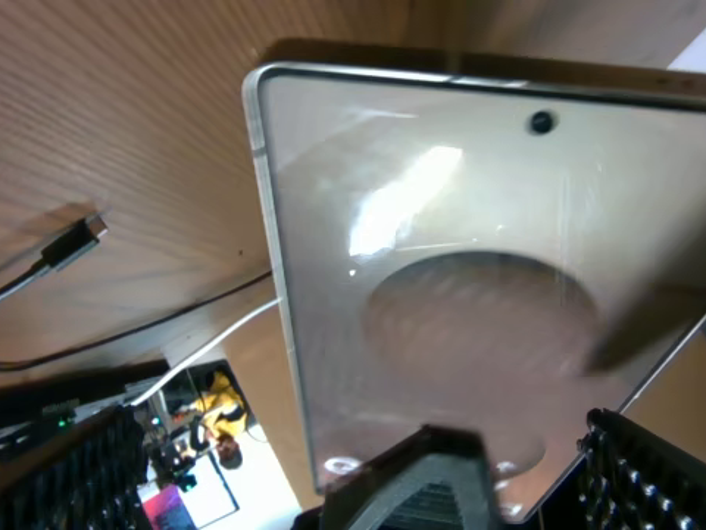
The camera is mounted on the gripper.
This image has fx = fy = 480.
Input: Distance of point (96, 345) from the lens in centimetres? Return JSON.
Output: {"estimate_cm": 40.2}
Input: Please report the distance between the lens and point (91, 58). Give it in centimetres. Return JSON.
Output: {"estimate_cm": 13.7}
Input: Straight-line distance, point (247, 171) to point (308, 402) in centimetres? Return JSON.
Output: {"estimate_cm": 16.7}
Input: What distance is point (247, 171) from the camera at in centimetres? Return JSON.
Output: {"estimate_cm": 25.2}
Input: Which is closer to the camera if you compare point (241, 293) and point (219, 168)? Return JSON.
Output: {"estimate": "point (219, 168)"}
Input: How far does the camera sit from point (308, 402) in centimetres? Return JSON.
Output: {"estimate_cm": 11.2}
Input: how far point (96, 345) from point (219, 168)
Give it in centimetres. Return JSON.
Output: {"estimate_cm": 25.1}
